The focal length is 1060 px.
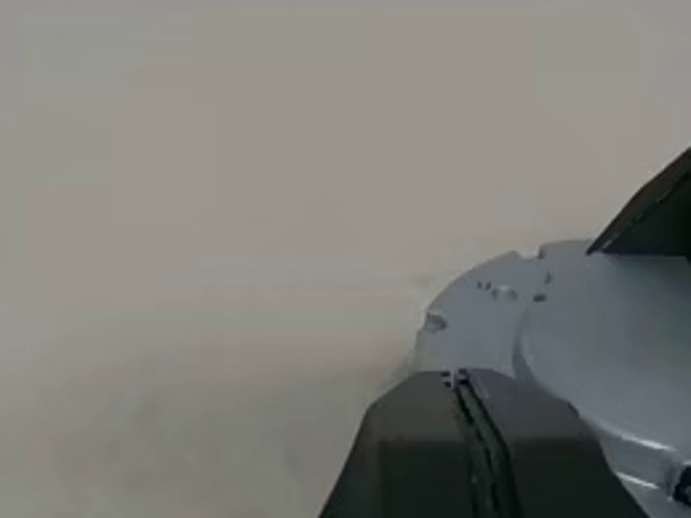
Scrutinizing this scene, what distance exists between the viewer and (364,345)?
0.235m

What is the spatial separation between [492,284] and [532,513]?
13.2cm

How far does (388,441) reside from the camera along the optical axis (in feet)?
0.254

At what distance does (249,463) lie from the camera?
0.659 ft

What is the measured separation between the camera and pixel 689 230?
0.201 meters

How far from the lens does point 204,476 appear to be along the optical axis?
196mm

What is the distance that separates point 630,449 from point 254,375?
0.090 meters

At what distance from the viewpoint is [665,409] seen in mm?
164

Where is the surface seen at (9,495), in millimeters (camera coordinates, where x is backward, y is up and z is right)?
(-188, -43, -61)

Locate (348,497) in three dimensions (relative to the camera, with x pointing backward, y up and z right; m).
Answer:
(-0.074, -0.017, 0.000)

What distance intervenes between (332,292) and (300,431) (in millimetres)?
49

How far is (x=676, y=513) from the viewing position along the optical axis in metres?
0.153

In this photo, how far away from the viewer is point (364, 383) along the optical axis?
22.4 cm

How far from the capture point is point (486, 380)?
9.1 cm

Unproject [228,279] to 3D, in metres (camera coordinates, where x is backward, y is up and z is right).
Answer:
(-0.251, -0.005, -0.028)
